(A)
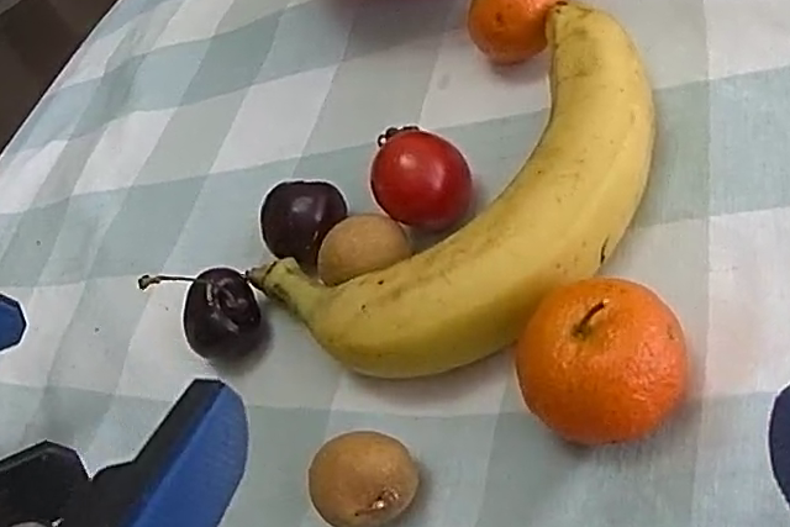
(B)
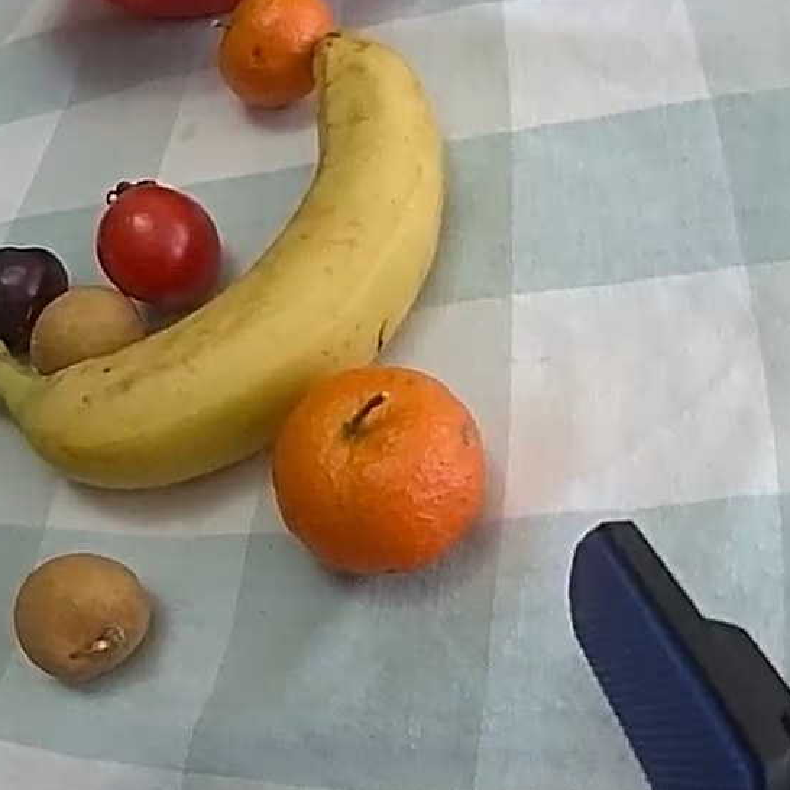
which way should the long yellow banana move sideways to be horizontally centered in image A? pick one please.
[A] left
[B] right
[A] left
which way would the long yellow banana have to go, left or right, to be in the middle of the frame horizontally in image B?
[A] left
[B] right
[B] right
